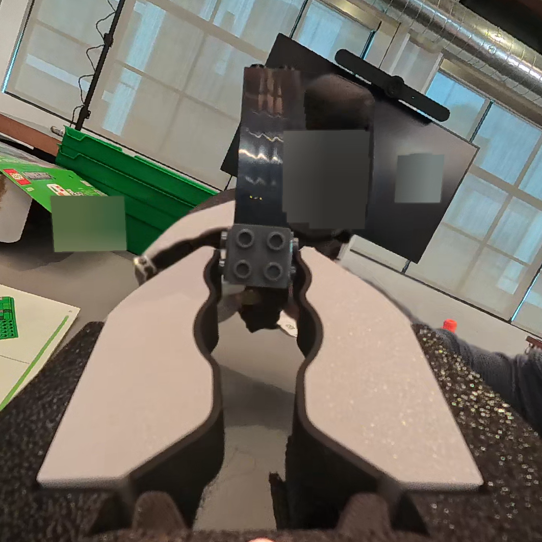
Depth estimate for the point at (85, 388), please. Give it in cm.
roughly 7.6 cm
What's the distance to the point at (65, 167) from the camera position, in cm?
roughly 57.5 cm
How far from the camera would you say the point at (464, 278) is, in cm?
roughly 482.3 cm
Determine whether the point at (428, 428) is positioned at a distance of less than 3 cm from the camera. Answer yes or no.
no
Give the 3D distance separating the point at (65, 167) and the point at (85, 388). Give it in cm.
roughly 58.7 cm
